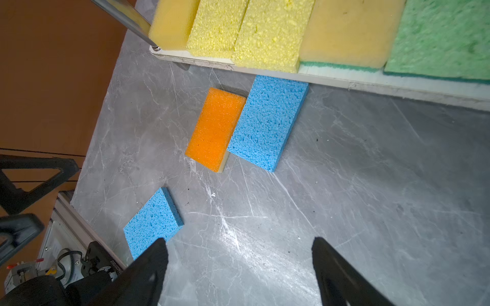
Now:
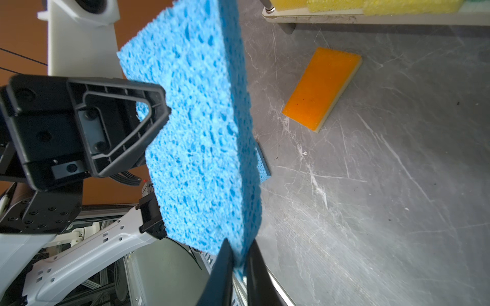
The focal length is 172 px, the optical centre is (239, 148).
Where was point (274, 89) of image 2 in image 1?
[177, 127]
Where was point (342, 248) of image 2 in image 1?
[257, 291]
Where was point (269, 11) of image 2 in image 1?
[155, 49]
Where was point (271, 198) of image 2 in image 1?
[187, 250]
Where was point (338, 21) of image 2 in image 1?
[218, 67]
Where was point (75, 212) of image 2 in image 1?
moved
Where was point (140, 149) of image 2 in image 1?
moved
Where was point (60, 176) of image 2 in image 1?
moved
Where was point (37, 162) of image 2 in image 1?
moved
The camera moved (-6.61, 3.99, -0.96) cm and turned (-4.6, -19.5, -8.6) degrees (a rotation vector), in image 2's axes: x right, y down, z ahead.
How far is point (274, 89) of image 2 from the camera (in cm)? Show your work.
Same point in image 1: (177, 127)
Lens distortion: small
Without the rotation = (177, 127) rotated by (4.6, 19.5, 8.6) degrees = (242, 110)
Shift in x = 242 - 274 = -32 px
Pixels from centre = 242 - 239 = 3 px
Depth = (focal length × move right - pixels from centre × move ahead) / shift = (172 × (-6.61) - 3 × (-0.96)) / (-32) = (-1136.92 - (-2.88)) / (-32) = -1134.04 / (-32) = 35.4 cm
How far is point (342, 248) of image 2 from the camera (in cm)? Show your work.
Same point in image 1: (257, 291)
Lens distortion: small, but non-square pixels can throw off triangulation
Depth ≈ 23.7 cm
